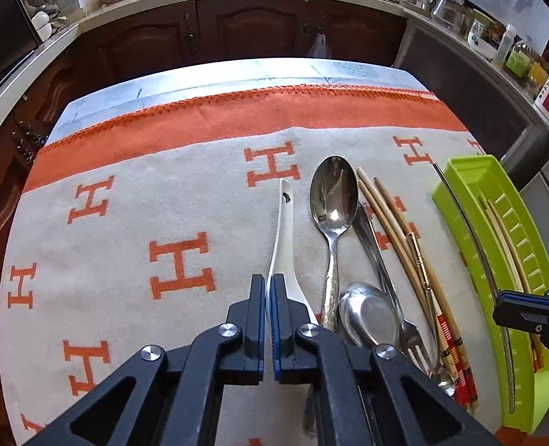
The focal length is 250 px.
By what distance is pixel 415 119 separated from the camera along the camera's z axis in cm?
28.8

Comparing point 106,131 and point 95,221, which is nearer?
point 95,221

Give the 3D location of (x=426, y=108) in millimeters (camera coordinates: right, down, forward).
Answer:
(248, -184, 312)

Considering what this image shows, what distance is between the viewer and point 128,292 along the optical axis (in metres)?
0.149

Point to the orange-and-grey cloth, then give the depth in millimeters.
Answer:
(123, 269), 156 millimeters

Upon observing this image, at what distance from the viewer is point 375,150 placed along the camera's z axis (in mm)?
240

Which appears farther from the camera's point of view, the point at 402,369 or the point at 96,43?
the point at 96,43

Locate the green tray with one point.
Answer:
[459, 173]

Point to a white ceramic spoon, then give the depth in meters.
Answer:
[283, 221], 0.186 meters

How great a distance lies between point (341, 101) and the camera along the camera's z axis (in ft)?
0.922

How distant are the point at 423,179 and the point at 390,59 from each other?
878 mm

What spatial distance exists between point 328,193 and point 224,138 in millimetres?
118

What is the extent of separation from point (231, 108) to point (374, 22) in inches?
31.72

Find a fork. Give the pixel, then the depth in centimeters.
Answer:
(415, 341), 13.2 centimeters

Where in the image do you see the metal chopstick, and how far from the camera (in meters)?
[467, 221], 0.173 meters

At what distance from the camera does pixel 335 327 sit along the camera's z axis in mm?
148

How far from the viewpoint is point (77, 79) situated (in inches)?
16.46

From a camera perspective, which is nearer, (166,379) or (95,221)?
(166,379)

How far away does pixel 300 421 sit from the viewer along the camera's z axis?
0.118 metres

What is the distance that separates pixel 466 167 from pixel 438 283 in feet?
0.440

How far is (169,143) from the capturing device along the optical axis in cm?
22.2

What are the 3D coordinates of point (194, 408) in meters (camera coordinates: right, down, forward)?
(-0.019, 0.047, 0.047)
